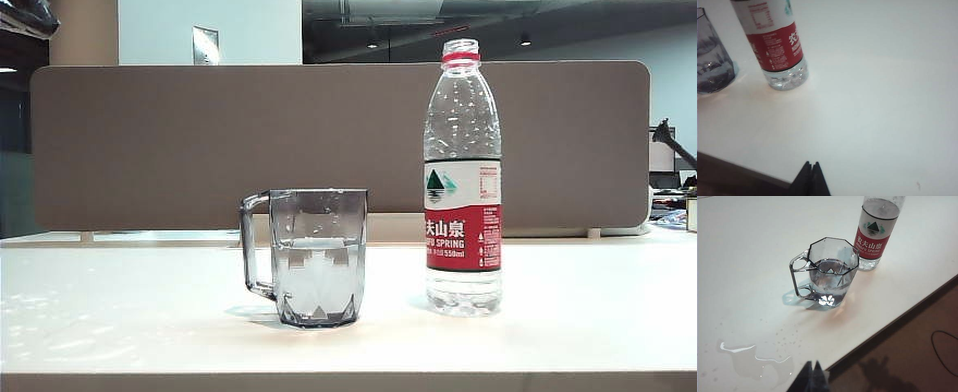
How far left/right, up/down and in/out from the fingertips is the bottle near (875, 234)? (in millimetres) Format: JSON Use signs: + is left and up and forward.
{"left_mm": -87, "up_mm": 11, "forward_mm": 283}
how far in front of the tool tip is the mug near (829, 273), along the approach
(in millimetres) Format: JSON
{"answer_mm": 182}
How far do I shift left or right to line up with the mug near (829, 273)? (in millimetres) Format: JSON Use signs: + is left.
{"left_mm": -6}
